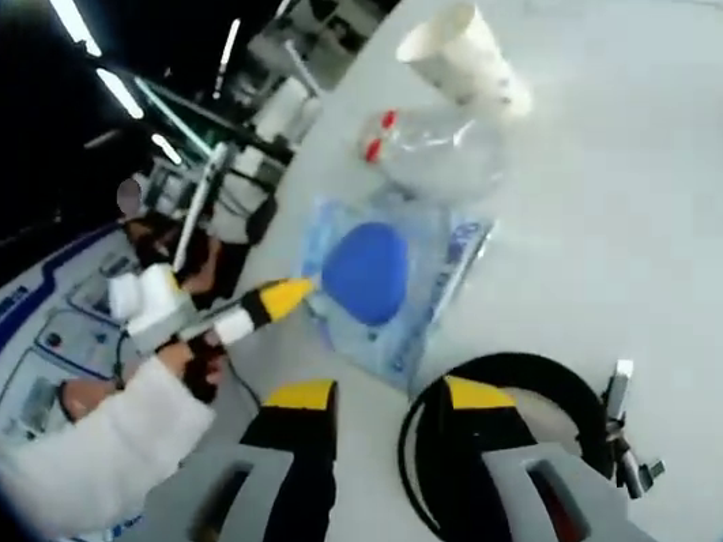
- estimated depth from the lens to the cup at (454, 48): 11.6 centimeters.
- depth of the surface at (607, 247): 9.9 centimeters.
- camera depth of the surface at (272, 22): 280.3 centimeters.
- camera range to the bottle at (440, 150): 14.2 centimeters.
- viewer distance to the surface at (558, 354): 10.6 centimeters.
